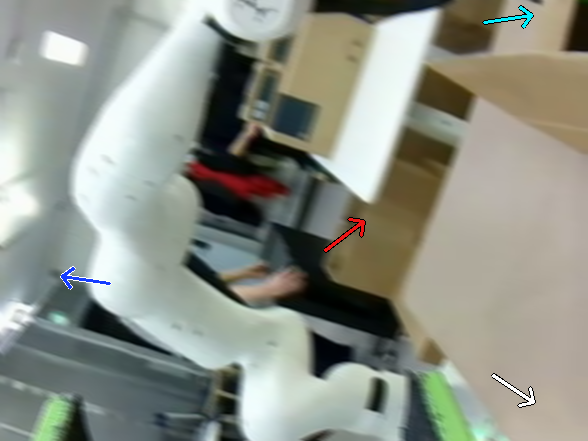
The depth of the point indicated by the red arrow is 241cm.
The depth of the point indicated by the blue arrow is 554cm.
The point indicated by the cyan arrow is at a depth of 88cm.
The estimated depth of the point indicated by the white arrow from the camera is 61cm.
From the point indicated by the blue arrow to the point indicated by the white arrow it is 555cm.
